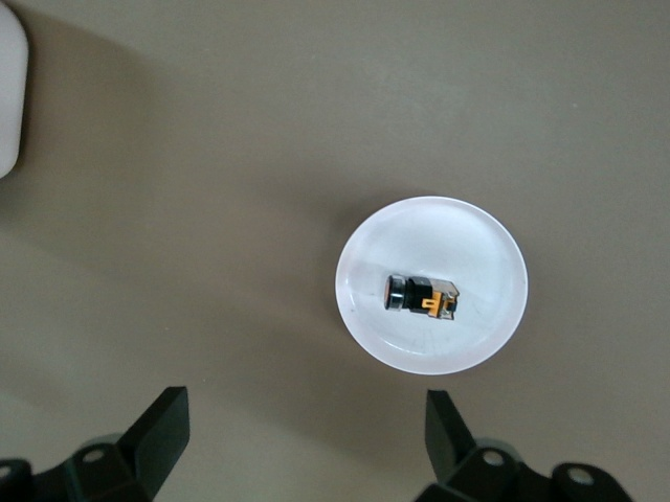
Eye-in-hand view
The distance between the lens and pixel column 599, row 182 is 0.366 m.
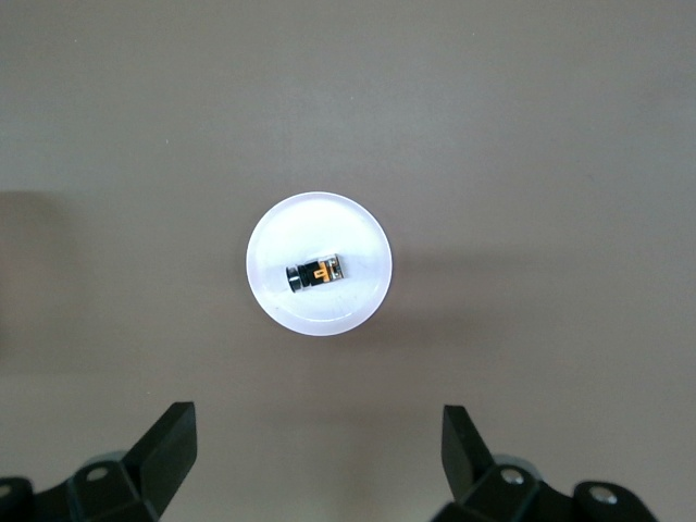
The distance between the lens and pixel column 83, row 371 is 0.597 m.
